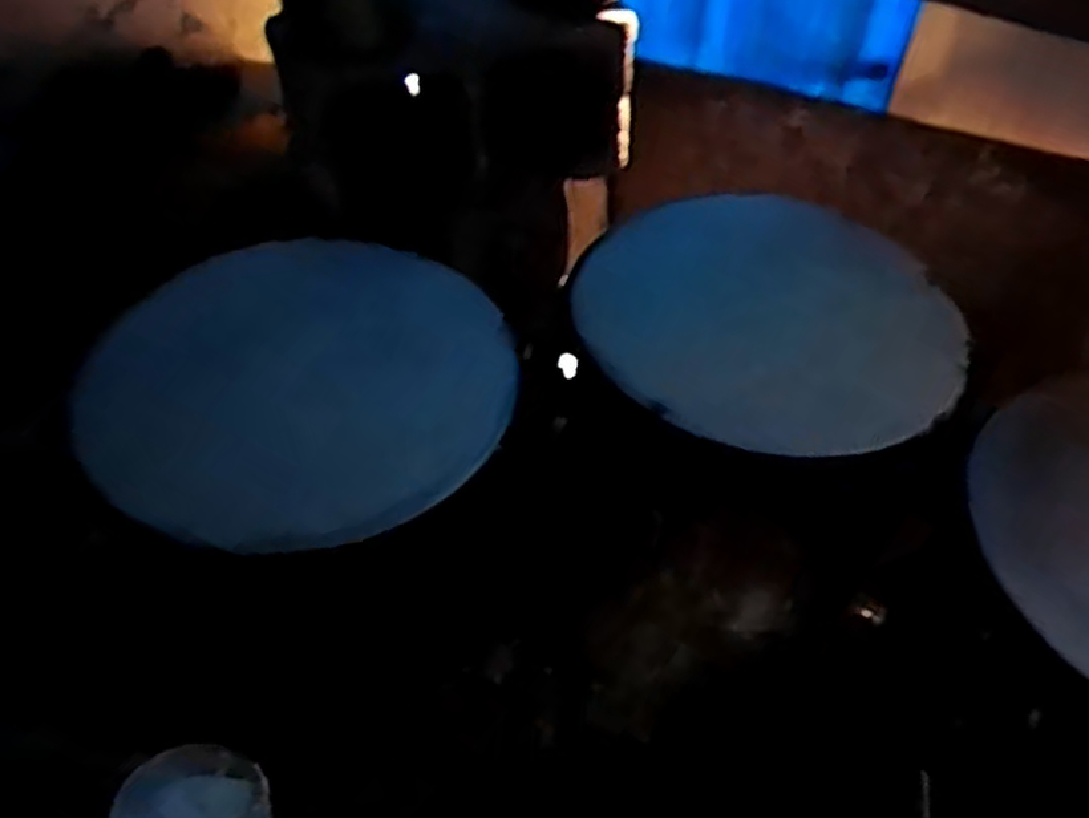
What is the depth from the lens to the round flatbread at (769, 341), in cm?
91.5
